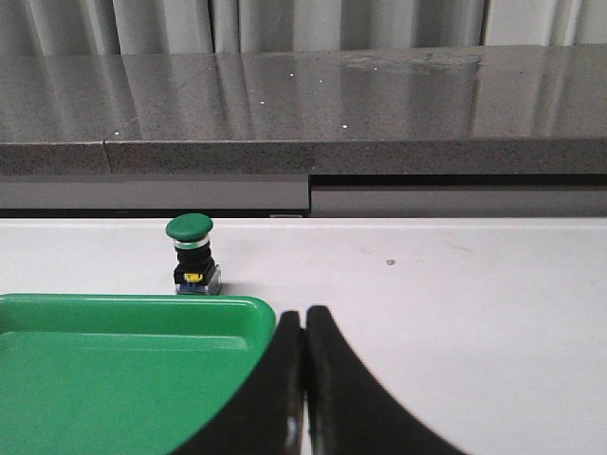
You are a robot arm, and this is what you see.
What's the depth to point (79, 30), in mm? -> Point (79, 30) sits about 1093 mm away.
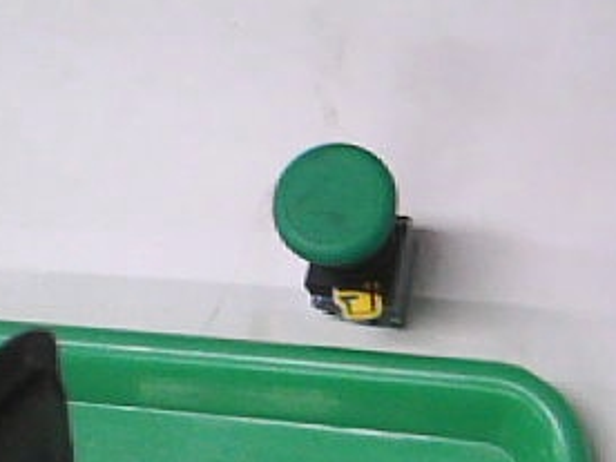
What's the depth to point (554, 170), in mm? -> Point (554, 170) sits about 389 mm away.
